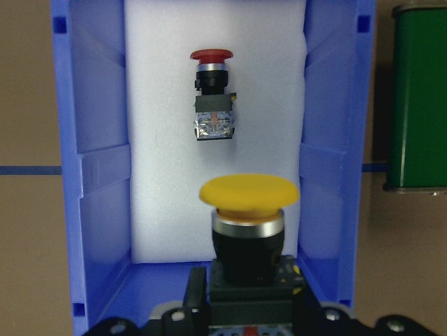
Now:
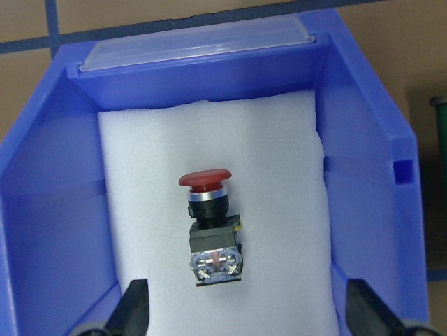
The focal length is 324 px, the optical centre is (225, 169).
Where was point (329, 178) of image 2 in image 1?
[308, 71]
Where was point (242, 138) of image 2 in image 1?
[243, 31]
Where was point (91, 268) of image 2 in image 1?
[113, 117]
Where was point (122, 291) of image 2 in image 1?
[132, 151]
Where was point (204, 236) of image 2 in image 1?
[207, 101]
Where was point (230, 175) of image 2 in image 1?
[231, 55]
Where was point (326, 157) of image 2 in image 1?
[308, 54]
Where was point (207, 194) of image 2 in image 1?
[213, 65]
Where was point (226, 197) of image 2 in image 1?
[227, 72]
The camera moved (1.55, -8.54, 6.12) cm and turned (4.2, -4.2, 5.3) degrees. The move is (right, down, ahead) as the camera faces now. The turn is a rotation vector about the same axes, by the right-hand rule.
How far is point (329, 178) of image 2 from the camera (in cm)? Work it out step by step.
Match in image 1: (308, 71)
Lens distortion: small
Corrected for the turn = (308, 71) rotated by (-4.2, 4.2, -5.3) degrees = (323, 86)
Disparity in y = 86 - 178 = -92 px
Pixels from centre = 86 - 169 = -83 px
Depth = (focal length * move down - pixels from centre * move ahead) / disparity = (324 * (-8.54) - (-83) * 6.12) / (-92) = (-2766.96 - (-507.96)) / (-92) = -2259 / (-92) = 24.6 cm
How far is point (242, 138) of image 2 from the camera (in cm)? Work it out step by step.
Match in image 1: (243, 31)
Lens distortion: small
Corrected for the turn = (243, 31) rotated by (-4.2, 4.2, -5.3) degrees = (255, 55)
Disparity in y = 55 - 138 = -83 px
Pixels from centre = 55 - 169 = -114 px
Depth = (focal length * move down - pixels from centre * move ahead) / disparity = (324 * (-8.54) - (-114) * 6.12) / (-83) = (-2766.96 - (-697.68)) / (-83) = -2069.28 / (-83) = 24.9 cm
